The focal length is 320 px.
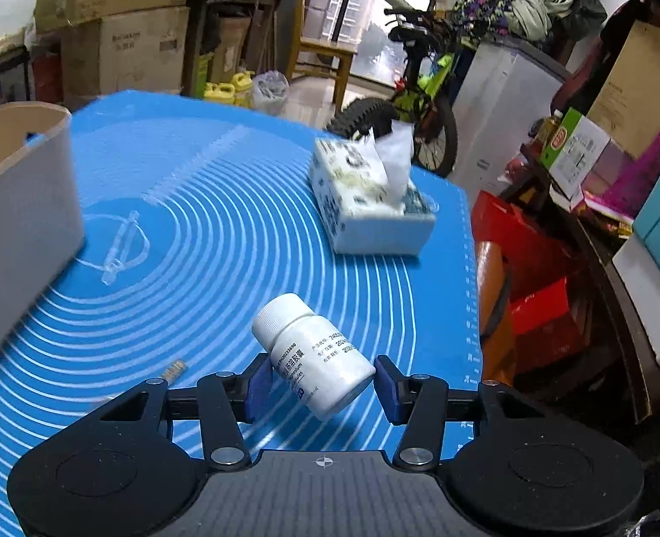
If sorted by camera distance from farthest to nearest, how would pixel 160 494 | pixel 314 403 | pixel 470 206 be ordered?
1. pixel 470 206
2. pixel 314 403
3. pixel 160 494

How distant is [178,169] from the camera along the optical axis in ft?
1.063

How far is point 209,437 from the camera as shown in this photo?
0.060 meters

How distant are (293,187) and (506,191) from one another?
914mm

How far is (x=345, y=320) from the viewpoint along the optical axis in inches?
9.41

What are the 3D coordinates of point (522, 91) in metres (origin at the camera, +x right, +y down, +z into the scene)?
(0.723, -0.680, 0.913)

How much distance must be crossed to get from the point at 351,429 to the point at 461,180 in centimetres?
131.2

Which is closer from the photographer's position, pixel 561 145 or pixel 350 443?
pixel 350 443

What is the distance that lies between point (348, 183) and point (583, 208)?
620 mm

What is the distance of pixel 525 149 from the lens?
0.899m

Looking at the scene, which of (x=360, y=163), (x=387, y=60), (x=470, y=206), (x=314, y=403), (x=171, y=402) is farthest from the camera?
(x=387, y=60)

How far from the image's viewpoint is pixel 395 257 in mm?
303

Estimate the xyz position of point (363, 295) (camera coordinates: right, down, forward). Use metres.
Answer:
(0.027, 0.022, 0.261)

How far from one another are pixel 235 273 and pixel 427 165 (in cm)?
139.2

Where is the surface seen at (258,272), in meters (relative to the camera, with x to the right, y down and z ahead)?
(-0.056, 0.003, 0.250)

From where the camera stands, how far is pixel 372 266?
11.29 inches

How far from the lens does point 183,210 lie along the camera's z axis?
279 millimetres

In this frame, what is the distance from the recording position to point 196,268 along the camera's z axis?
9.36 inches

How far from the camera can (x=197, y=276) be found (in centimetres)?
23.3

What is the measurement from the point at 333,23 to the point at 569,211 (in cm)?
269.3

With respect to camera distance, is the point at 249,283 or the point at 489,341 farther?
the point at 489,341

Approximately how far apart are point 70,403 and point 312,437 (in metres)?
0.159

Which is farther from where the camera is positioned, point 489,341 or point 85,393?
point 489,341
